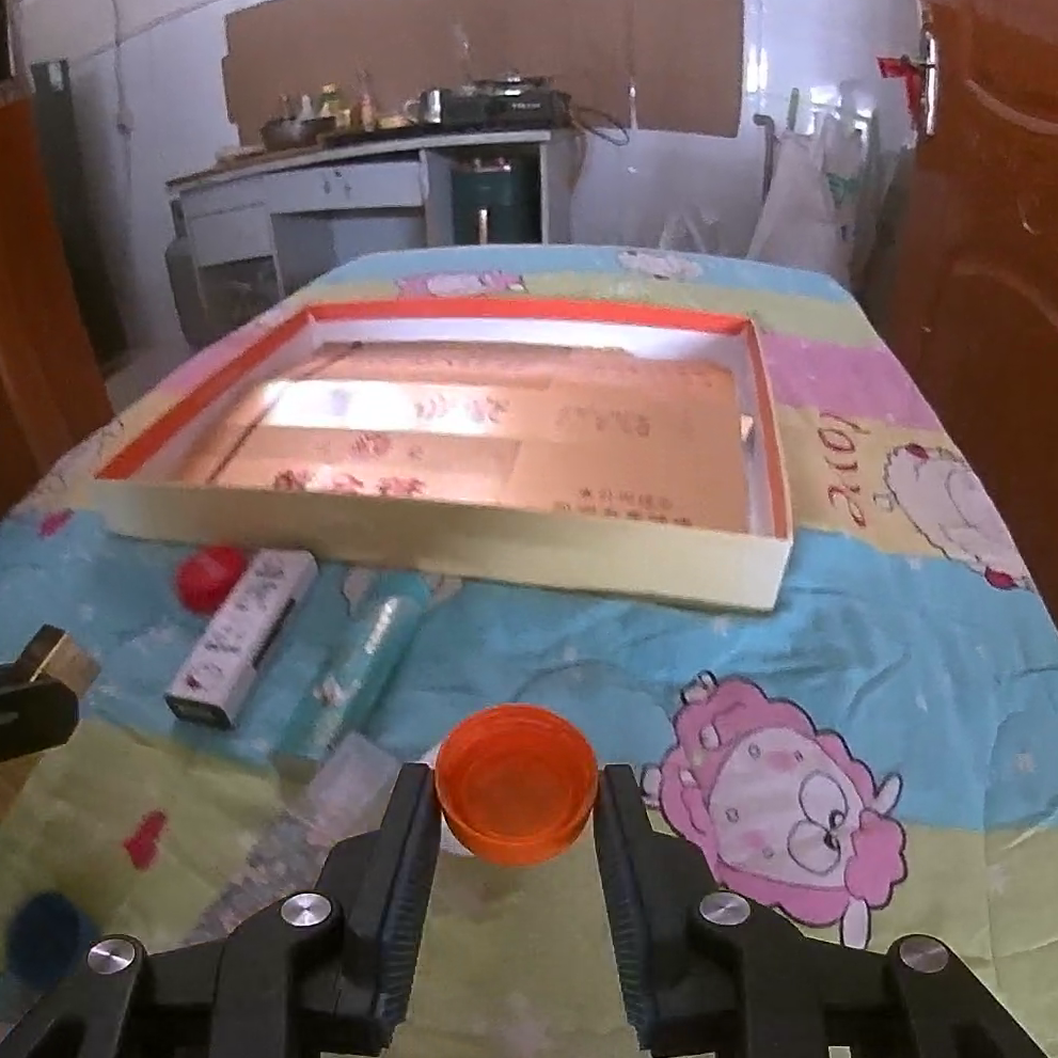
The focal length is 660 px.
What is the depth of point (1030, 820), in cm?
15.3
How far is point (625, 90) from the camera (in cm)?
156.6
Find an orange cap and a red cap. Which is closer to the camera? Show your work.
Orange cap: at (512, 775), depth ≈ 11.7 cm
Red cap: at (210, 572), depth ≈ 23.6 cm
Depths: 11.7 < 23.6
Closer: orange cap
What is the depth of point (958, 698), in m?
0.19
